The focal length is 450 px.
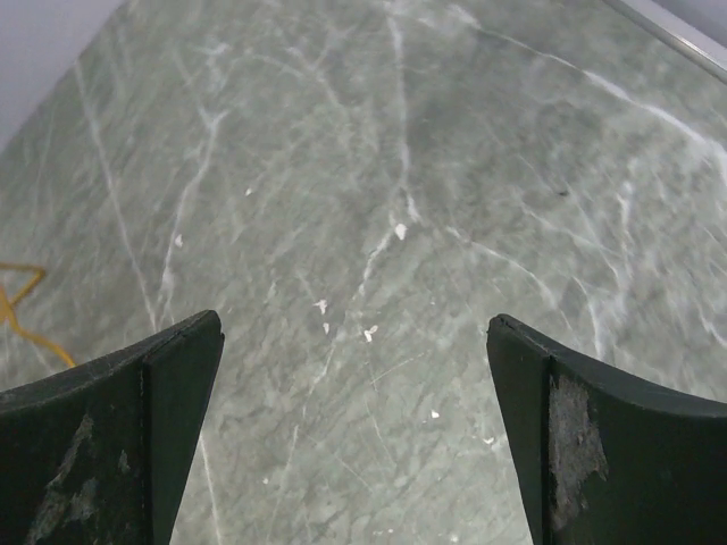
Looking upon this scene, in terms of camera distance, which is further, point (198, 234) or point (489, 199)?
point (198, 234)

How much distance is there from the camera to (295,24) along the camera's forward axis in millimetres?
367

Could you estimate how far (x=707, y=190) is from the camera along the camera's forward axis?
25.0 centimetres

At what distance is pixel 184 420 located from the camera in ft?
0.40

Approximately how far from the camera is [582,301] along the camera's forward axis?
0.866 feet

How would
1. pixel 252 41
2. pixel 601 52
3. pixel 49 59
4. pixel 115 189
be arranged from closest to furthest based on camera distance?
pixel 601 52 < pixel 252 41 < pixel 115 189 < pixel 49 59

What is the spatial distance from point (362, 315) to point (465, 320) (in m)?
0.07

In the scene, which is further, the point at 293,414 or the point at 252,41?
the point at 252,41

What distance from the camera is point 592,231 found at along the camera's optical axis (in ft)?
0.88

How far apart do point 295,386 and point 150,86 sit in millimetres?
312

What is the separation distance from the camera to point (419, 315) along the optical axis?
0.30 metres

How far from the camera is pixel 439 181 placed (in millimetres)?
305

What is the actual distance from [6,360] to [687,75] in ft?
1.98

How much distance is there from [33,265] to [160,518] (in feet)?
1.44

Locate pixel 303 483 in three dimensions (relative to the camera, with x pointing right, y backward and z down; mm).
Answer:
(-47, -307, 148)

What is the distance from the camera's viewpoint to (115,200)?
409 mm

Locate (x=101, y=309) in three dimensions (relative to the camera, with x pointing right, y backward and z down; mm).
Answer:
(-242, -396, 36)

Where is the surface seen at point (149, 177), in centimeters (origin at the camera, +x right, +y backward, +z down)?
(-20.0, -39.8, -8.2)

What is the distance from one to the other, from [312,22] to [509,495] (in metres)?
0.37

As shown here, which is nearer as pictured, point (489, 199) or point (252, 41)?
point (489, 199)

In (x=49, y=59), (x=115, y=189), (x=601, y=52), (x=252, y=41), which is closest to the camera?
(x=601, y=52)

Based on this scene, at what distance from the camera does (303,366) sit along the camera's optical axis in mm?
319

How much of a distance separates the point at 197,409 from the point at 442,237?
20.5 cm
